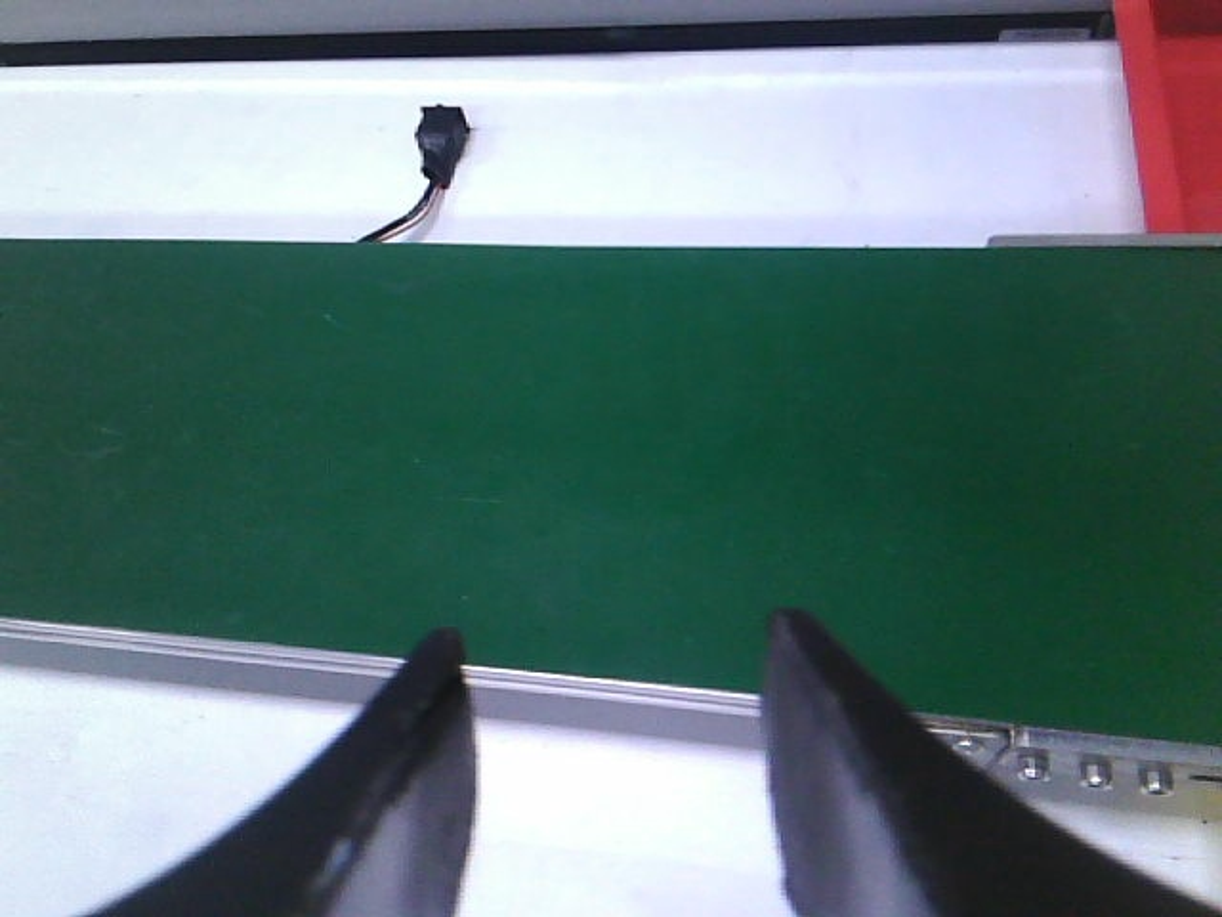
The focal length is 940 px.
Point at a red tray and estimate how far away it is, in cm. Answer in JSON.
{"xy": [1169, 37], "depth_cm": 41.3}
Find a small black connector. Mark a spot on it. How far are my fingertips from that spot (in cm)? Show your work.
Where the fingertips would meet: at (629, 694), depth ≈ 11.7 cm
Small black connector: at (443, 132), depth ≈ 44.4 cm
Ahead = object depth - fingertip depth = 44.4 - 11.7 = 32.7 cm
Right of the fingertips ≈ -7.9 cm
Down from the fingertips ≈ -17.5 cm
Total distance = √(ahead² + right² + down²) = √(32.7² + (-7.9)² + (-17.5)²) = 37.9 cm
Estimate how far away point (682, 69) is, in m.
0.459
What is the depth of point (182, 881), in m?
0.066
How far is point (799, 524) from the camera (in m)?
0.268
